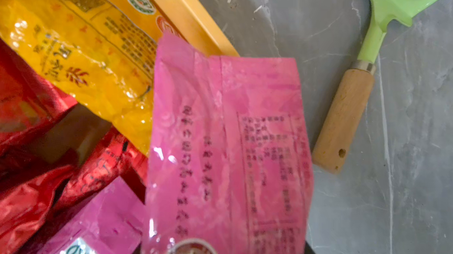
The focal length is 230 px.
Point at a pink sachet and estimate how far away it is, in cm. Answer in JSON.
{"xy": [230, 186], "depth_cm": 6.3}
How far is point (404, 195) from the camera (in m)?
0.229
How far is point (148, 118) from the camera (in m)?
0.092
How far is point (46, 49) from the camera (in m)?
0.080
